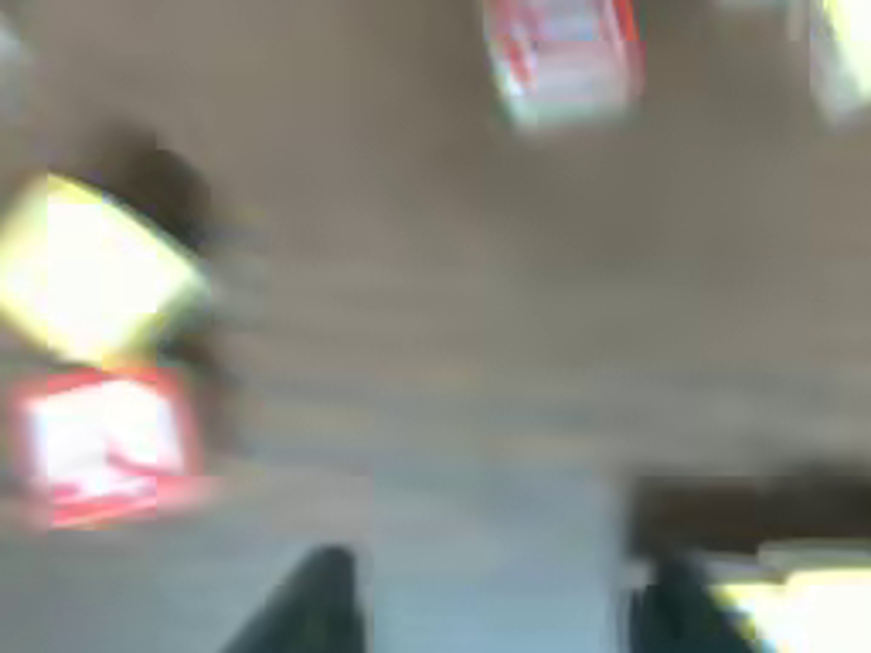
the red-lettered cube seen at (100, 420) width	4 centimeters.
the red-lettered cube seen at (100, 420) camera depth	23 centimeters.
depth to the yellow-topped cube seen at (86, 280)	23 centimeters.
